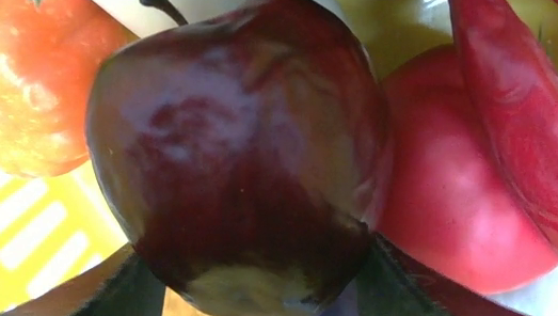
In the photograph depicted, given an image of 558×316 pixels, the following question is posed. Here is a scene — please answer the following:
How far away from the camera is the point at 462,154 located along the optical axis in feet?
0.43

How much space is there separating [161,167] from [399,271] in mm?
55

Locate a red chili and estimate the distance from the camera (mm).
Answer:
[548,131], 105 mm

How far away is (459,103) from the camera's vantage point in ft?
0.44

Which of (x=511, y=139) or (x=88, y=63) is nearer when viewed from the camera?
(x=511, y=139)

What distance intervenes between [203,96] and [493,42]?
70 millimetres

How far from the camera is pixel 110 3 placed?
147 millimetres

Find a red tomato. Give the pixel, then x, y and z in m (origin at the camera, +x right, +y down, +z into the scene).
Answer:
[453,185], at (0.049, 0.008, 0.131)

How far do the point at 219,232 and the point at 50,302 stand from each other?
34mm

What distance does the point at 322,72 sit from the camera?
9.6 centimetres

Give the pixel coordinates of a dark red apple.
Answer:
[240, 142]

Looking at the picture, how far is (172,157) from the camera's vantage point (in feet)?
0.30

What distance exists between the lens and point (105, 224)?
23.0 cm

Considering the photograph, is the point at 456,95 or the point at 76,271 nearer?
the point at 456,95

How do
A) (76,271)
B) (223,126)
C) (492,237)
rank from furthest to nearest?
1. (76,271)
2. (492,237)
3. (223,126)

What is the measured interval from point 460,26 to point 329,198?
5.5 centimetres

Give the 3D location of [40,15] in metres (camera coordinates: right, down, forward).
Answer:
(-0.077, -0.045, 0.145)

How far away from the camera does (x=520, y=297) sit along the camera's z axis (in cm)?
17.5

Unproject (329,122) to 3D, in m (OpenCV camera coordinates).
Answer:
(0.010, -0.007, 0.096)

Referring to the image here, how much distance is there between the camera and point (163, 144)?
0.09m
